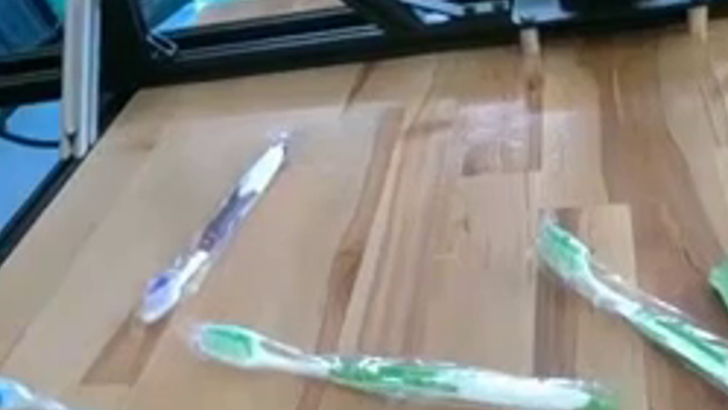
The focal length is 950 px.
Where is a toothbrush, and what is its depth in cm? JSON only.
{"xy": [442, 382], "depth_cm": 39.2}
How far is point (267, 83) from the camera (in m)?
0.70
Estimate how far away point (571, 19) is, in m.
0.62
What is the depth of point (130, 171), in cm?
63.4
